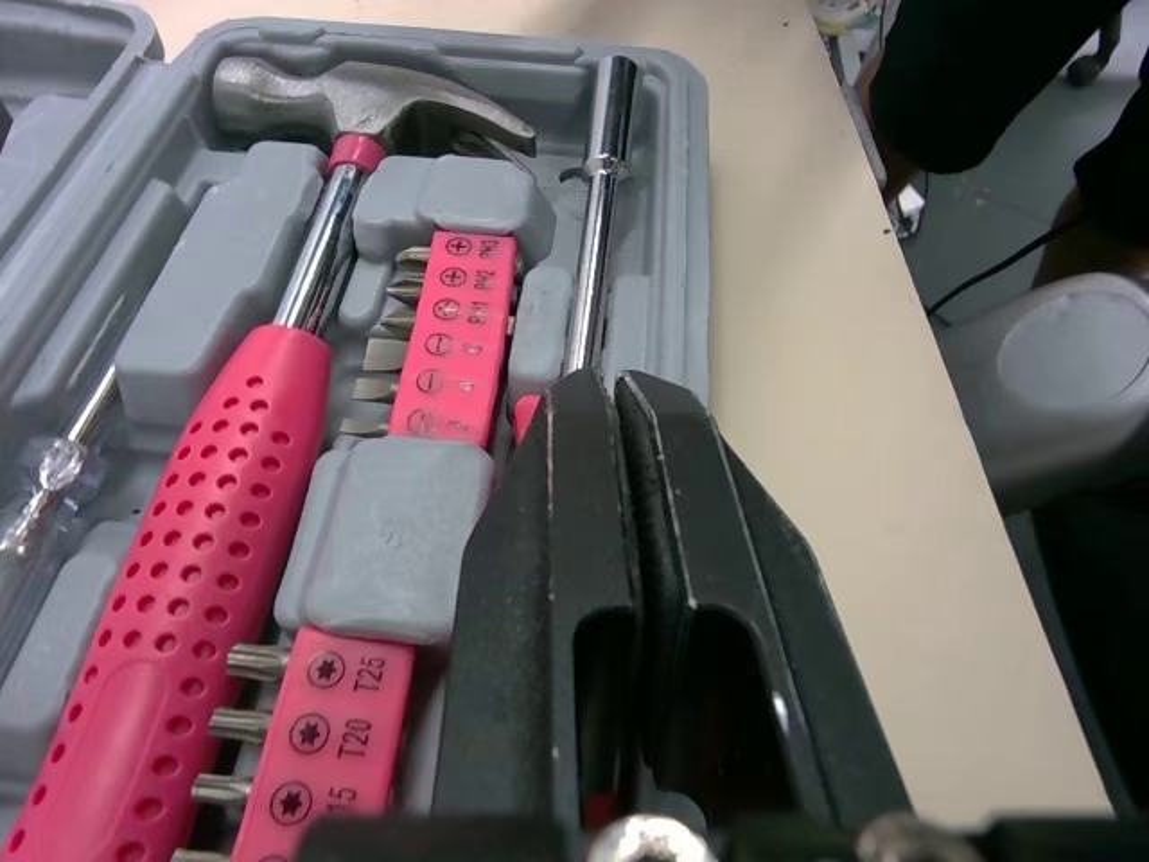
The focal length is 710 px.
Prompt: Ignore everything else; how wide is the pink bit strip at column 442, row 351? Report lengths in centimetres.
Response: 1.6 centimetres

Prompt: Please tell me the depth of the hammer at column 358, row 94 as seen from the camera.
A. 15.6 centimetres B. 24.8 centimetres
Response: A. 15.6 centimetres

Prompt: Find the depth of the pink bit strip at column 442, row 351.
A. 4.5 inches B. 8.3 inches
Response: A. 4.5 inches

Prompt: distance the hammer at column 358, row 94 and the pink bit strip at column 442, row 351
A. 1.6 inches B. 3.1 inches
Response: B. 3.1 inches

